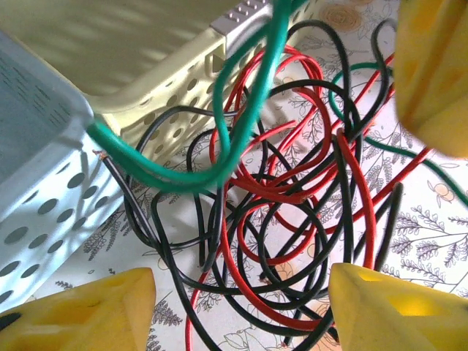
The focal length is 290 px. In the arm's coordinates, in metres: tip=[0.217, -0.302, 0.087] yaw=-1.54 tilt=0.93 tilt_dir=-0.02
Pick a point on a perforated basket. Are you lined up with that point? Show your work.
Perforated basket: at (59, 193)
Going straight down, the gripper lands at: (238, 287)
Offset right in the picture ≈ -0.073 m
Offset up in the picture ≈ 0.035 m
Picture right, in the arm's axes = (cos(yaw), sin(yaw)) = (cos(-1.54), sin(-1.54)) = (0.031, -1.000)
Picture up, in the arm's axes = (-sin(yaw), cos(yaw)) = (1.000, 0.031)
Move = offset right × picture right + offset up × picture up = -0.073 × (0.031, -1.000) + 0.035 × (1.000, 0.031) = (0.033, 0.074) m
Goal = tip + move = (0.217, -0.302) + (0.033, 0.074) = (0.250, -0.228) m
Length of the move = √(0.033² + 0.074²) = 0.081 m
Lined up (within 0.02 m)? 0.081 ≥ 0.02, so no
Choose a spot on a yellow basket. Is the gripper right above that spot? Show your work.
Yellow basket: at (140, 58)
Going straight down, the gripper lands at: (238, 287)
Offset right in the picture ≈ -0.072 m
Offset up in the picture ≈ 0.172 m
Picture right, in the arm's axes = (cos(yaw), sin(yaw)) = (cos(-1.54), sin(-1.54)) = (0.031, -1.000)
Picture up, in the arm's axes = (-sin(yaw), cos(yaw)) = (1.000, 0.031)
Move = offset right × picture right + offset up × picture up = -0.072 × (0.031, -1.000) + 0.172 × (1.000, 0.031) = (0.170, 0.077) m
Goal = tip + move = (0.217, -0.302) + (0.170, 0.077) = (0.387, -0.225) m
Length of the move = √(0.170² + 0.077²) = 0.187 m
Lined up (within 0.02 m)? 0.187 ≥ 0.02, so no
